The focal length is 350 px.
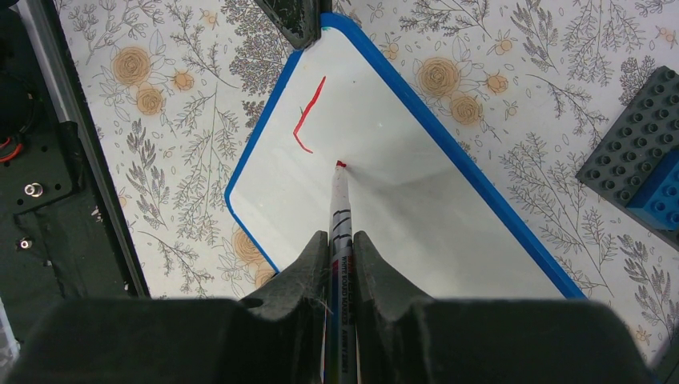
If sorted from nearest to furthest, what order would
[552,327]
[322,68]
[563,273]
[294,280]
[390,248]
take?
1. [552,327]
2. [294,280]
3. [563,273]
4. [322,68]
5. [390,248]

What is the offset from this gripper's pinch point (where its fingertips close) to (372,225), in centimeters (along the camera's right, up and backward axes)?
(1.8, 0.2, -4.7)

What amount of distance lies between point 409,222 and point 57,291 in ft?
1.179

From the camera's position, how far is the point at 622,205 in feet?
1.020

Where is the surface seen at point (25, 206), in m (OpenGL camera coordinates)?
(-0.310, -0.010, -0.334)

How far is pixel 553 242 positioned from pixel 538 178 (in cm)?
6.1

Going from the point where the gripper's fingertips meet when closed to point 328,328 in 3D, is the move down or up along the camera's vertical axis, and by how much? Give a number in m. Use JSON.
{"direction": "down", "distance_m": 0.024}

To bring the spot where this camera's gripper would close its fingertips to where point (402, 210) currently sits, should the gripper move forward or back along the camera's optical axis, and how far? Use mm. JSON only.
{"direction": "forward", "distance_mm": 27}

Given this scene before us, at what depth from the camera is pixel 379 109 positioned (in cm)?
15.5

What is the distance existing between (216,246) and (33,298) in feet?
0.618

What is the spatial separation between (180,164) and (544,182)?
349mm

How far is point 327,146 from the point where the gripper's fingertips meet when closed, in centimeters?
5.8

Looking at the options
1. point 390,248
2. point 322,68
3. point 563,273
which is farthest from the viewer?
point 390,248

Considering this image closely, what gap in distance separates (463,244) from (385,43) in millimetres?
241

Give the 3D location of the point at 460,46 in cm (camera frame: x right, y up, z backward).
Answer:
(11.3, 14.4, -33.0)

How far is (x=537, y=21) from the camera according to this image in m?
0.328

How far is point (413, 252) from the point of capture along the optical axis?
0.611 feet

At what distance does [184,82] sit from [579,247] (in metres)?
0.410

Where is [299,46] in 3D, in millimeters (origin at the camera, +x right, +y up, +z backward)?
(-20, 70, -161)

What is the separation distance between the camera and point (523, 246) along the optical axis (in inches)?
5.68

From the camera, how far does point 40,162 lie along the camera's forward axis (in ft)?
1.097

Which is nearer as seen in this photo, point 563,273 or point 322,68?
point 563,273

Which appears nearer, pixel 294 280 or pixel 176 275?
pixel 294 280

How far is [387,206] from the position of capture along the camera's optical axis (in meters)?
0.181

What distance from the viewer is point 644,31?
0.324 meters

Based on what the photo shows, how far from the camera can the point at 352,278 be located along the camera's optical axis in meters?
0.123
